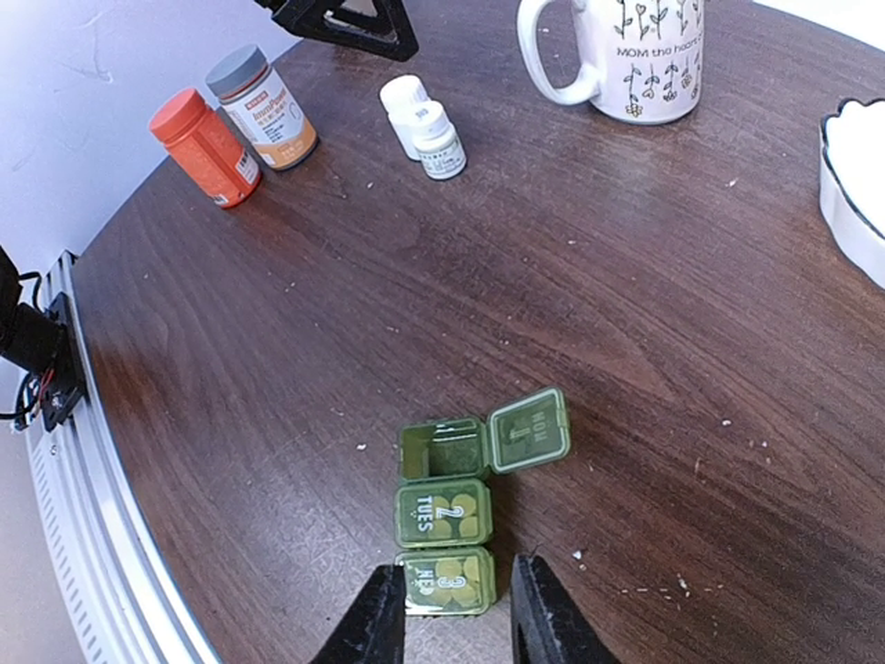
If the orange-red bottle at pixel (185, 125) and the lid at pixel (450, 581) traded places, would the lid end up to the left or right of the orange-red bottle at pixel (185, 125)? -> Left.
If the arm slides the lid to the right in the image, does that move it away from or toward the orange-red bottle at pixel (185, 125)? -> Away from.
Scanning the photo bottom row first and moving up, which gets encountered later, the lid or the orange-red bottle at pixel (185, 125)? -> The orange-red bottle.
